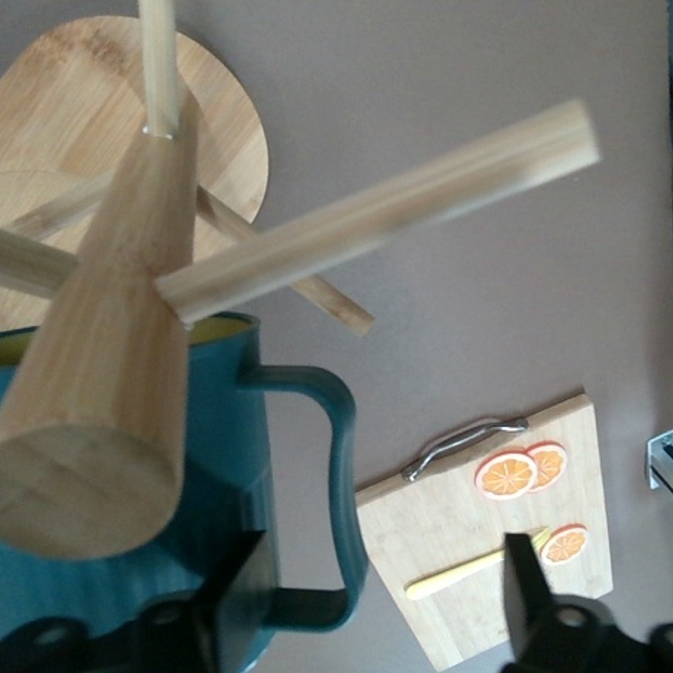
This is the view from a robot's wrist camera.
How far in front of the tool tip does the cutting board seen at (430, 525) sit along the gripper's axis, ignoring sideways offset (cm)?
35.7 centimetres forward.

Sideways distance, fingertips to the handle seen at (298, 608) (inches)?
My estimate is 1.0 inches to the left.

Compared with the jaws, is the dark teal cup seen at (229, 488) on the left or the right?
Left, I think.

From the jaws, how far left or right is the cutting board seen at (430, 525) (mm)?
20 millimetres to the right or so.

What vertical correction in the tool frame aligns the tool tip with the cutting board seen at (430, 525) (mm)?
It's 120 millimetres down in the gripper's frame.

